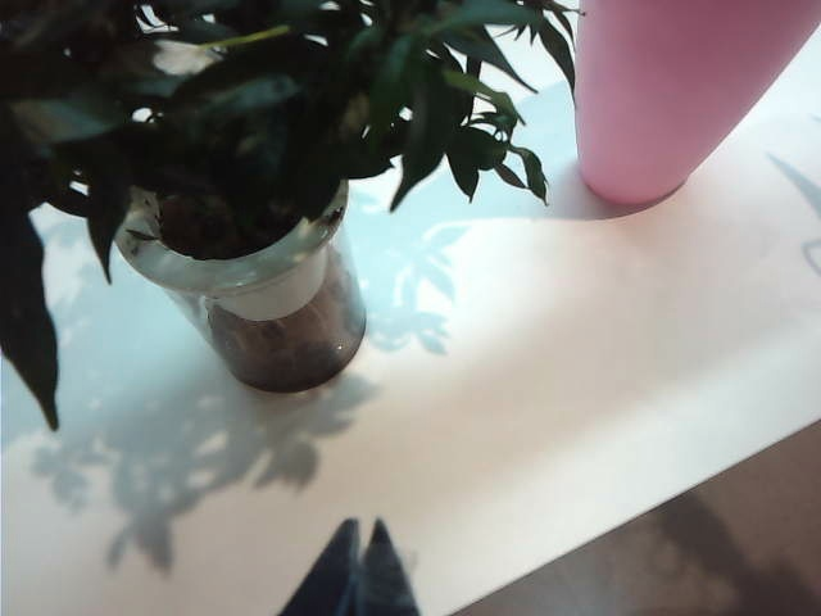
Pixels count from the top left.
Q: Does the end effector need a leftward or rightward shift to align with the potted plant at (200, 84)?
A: left
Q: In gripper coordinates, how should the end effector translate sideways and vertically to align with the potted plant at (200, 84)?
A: 30 mm to the left; 64 mm up
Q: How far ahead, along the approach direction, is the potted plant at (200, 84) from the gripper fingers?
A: 43 mm
